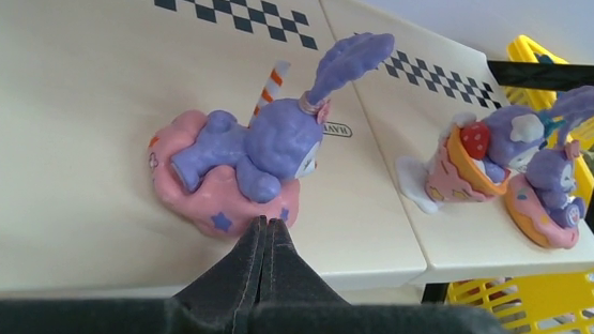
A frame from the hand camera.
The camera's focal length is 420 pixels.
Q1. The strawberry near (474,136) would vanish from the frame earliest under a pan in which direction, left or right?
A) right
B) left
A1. B

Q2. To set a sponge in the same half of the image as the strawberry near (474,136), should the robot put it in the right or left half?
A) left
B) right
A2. B

